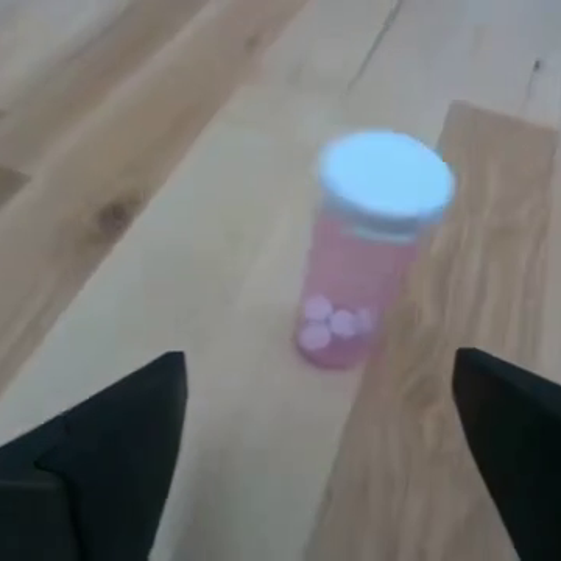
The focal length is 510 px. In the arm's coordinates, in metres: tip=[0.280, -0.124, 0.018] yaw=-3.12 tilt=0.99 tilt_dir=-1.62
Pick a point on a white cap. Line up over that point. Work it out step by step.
White cap: at (387, 176)
Going straight down, the gripper lands at: (301, 423)
Gap right in the picture ≈ 0.010 m
Gap up in the picture ≈ 0.026 m
Picture right, in the arm's axes = (cos(yaw), sin(yaw)) = (cos(-3.12), sin(-3.12)) = (-1.000, -0.022)
Picture up, in the arm's axes = (-sin(yaw), cos(yaw)) = (0.022, -1.000)
Move = gap right * picture right + gap up * picture up = 0.010 * (-1.000, -0.022) + 0.026 * (0.022, -1.000) = (-0.009, -0.026) m
Goal = tip + move = (0.280, -0.124) + (-0.009, -0.026) = (0.271, -0.150) m
Length of the move = sqrt((-0.009)^2 + (-0.026)^2) = 0.028 m
Already lined up (within 0.02 m)? 0.028 >= 0.02, so no
